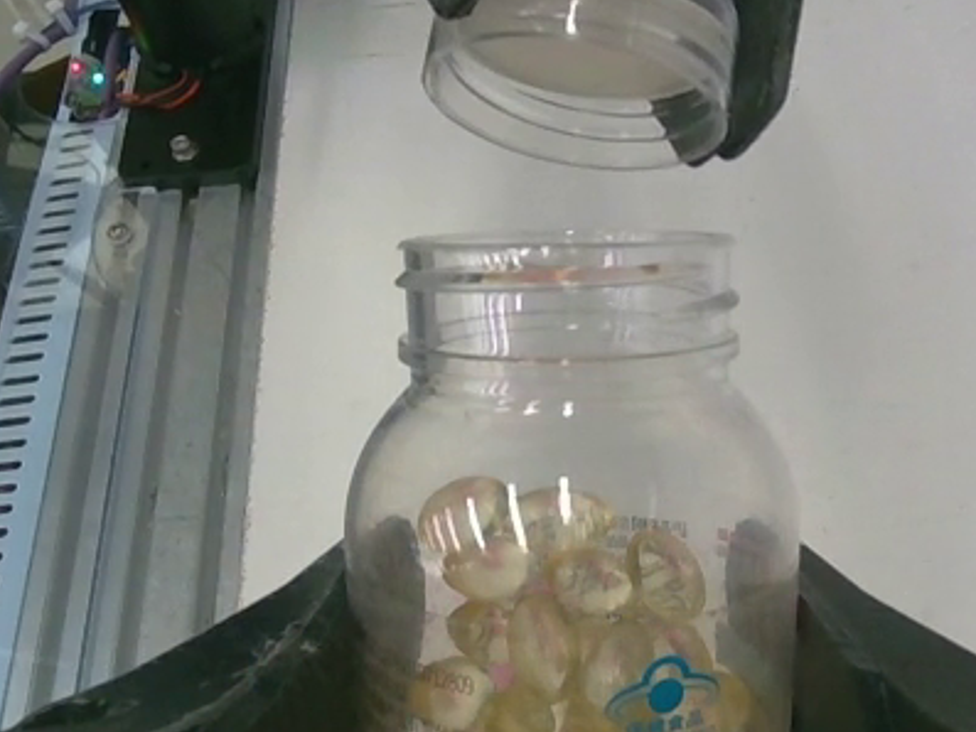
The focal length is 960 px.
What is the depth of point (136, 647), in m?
0.371
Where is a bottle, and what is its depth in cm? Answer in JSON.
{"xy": [574, 546], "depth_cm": 8.7}
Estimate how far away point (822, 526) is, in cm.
38.6
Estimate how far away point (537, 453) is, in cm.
8.8
